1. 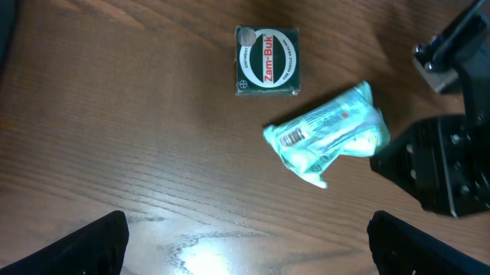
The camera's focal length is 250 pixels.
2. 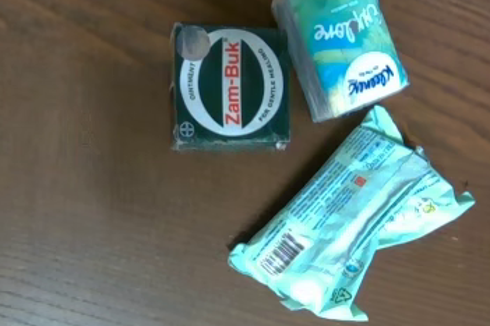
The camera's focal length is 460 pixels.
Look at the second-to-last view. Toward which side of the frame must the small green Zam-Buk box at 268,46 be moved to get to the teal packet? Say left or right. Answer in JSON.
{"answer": "right"}

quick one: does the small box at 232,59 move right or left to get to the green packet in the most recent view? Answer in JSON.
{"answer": "right"}

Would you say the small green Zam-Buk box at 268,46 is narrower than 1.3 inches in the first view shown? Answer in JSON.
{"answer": false}

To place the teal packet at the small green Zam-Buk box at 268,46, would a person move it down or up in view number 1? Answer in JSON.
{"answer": "up"}

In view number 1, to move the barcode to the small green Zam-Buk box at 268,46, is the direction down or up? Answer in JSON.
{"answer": "up"}

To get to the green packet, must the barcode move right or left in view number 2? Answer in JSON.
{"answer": "right"}

